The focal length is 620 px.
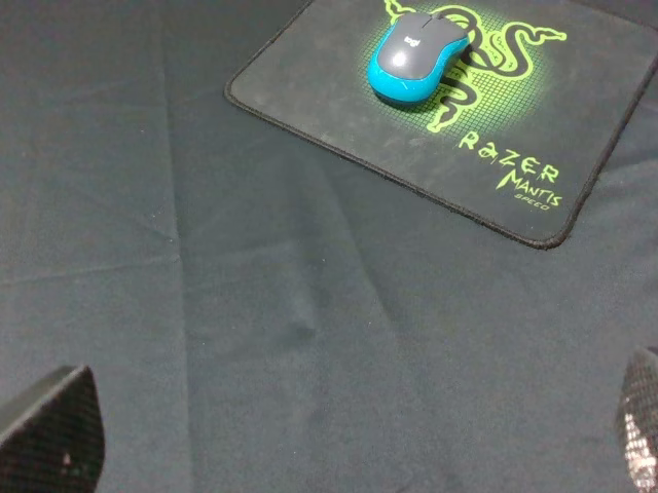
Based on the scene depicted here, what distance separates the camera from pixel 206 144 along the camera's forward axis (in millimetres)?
446

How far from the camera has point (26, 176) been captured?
0.429 metres

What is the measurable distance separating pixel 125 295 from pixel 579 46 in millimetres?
392

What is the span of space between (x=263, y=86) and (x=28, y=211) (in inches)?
7.39

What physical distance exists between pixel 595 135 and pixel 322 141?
19.7 centimetres

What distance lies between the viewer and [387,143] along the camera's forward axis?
1.461 feet

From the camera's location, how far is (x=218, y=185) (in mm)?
426

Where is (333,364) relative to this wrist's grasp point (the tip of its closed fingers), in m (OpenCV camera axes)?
(-0.003, 0.035, 0.232)

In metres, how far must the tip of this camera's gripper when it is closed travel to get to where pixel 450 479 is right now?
0.225

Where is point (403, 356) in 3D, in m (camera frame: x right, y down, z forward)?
(0.040, 0.062, 0.359)

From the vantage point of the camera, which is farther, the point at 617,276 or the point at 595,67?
the point at 595,67

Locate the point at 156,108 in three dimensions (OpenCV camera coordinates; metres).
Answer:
(-0.131, -0.105, 0.465)

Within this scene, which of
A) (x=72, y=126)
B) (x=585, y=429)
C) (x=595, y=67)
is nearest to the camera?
(x=585, y=429)

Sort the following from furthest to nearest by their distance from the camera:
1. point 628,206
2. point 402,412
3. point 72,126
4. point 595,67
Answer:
1. point 595,67
2. point 72,126
3. point 628,206
4. point 402,412

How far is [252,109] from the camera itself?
18.22 inches

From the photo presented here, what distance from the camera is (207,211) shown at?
41.4cm

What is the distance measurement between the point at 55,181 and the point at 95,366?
0.474 ft

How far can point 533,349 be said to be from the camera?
363 mm

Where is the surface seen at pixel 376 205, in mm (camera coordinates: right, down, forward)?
(29, -30, 418)

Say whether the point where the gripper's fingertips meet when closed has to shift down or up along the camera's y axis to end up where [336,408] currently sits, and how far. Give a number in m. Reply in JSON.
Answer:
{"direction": "down", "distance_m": 0.057}

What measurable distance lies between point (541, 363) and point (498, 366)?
25 millimetres

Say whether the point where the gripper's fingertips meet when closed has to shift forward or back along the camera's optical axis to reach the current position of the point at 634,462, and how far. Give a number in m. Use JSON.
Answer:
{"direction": "back", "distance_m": 0.031}

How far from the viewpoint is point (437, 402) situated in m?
0.345

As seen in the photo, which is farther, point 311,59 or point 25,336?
point 311,59

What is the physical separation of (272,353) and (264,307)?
3.1 centimetres

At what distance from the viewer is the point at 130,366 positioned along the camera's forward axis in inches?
13.91

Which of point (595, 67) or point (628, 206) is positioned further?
point (595, 67)
